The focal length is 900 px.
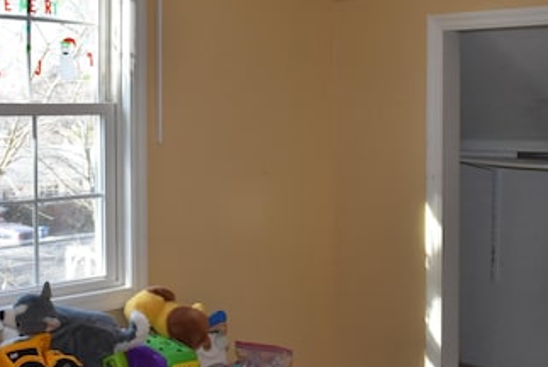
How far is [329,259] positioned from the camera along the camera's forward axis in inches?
171

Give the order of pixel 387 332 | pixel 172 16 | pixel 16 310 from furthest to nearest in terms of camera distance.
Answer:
pixel 387 332 → pixel 172 16 → pixel 16 310

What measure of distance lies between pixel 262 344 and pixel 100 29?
4.87 ft

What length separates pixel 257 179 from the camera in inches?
155

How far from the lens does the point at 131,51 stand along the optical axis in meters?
3.37

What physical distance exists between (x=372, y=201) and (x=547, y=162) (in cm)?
94

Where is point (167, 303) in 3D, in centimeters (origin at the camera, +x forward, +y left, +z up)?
(334, 40, -44)

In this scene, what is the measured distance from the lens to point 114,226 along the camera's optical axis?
3431mm

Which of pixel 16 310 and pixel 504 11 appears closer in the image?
pixel 16 310

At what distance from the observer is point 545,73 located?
13.9 feet

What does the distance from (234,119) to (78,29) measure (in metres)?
0.81

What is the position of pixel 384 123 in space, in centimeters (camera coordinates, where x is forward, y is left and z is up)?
(411, -50, 28)

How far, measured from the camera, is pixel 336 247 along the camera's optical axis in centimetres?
434

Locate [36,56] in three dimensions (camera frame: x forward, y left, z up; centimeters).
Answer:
(319, 85, 45)

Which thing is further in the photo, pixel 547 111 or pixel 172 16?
pixel 547 111

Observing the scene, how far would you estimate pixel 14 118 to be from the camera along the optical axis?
3.14 meters

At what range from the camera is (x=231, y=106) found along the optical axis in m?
3.80

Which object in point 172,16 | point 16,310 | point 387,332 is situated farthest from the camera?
point 387,332

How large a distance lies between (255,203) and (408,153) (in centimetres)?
72

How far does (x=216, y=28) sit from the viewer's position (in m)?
3.71

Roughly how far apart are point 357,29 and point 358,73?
21cm

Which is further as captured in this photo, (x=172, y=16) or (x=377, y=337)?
(x=377, y=337)

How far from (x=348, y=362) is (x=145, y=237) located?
53.9 inches
